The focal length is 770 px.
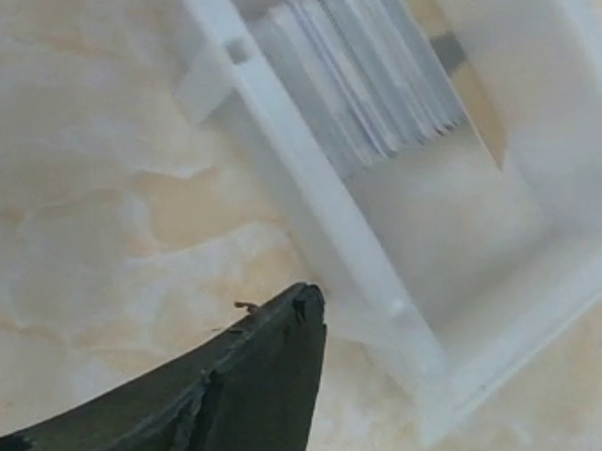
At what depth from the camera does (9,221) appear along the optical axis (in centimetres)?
27.1

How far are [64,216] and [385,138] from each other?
0.111 m

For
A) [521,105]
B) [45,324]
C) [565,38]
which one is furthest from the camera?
[521,105]

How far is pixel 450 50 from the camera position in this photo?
303 millimetres

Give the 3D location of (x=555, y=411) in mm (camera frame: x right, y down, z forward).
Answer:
(110, 82, 320)

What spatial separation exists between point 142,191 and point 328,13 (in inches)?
3.77

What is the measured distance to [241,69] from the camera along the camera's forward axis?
0.215 meters

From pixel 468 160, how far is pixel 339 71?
0.107 meters

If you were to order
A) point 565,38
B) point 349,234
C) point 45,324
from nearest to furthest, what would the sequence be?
point 349,234
point 565,38
point 45,324

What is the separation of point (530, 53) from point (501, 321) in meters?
0.100

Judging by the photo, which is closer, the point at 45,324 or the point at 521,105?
the point at 45,324

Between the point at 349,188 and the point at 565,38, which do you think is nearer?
the point at 565,38

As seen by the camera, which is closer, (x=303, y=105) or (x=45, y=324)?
(x=303, y=105)

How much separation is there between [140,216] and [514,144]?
14.8 centimetres

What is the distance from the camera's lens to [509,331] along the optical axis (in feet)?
0.882

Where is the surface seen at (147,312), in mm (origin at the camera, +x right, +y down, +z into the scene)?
(-50, 29, 280)

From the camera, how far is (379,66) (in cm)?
23.1

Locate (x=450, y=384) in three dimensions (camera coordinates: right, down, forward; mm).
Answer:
(49, 53, 250)

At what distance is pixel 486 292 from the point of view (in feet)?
1.018

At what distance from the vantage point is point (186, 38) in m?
0.279

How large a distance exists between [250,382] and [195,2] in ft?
0.433

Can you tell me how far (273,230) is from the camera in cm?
29.3

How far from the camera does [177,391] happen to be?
0.098m
